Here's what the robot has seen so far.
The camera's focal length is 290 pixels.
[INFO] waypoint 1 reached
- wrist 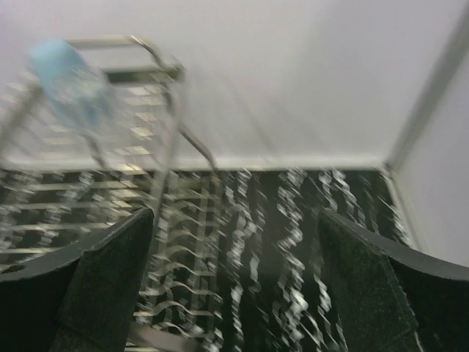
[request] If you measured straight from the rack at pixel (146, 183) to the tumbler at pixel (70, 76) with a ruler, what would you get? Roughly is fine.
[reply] ~17 inches.
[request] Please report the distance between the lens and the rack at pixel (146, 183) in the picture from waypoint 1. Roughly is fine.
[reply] ~31 inches.
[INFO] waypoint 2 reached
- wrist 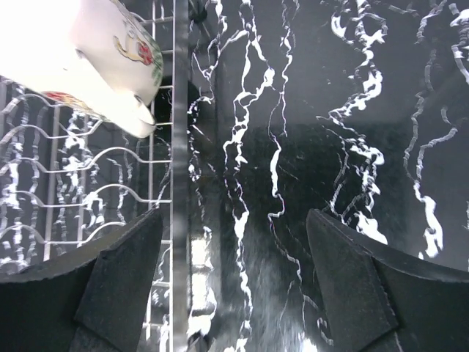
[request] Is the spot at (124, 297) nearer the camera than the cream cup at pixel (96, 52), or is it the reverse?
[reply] The spot at (124, 297).
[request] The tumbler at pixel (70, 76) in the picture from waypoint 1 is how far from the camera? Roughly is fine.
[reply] ~14 inches.
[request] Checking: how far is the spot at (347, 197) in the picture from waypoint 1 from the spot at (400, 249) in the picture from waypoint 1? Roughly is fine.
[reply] ~27 inches.
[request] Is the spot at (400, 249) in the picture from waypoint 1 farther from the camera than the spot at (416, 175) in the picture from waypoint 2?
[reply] No.
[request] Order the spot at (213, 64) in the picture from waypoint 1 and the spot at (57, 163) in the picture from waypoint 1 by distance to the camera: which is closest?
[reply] The spot at (213, 64) in the picture from waypoint 1.
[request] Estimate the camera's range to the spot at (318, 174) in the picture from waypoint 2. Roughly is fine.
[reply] ~11 inches.
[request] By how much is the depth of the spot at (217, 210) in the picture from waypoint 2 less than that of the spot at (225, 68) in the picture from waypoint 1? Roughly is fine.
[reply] 12 inches.
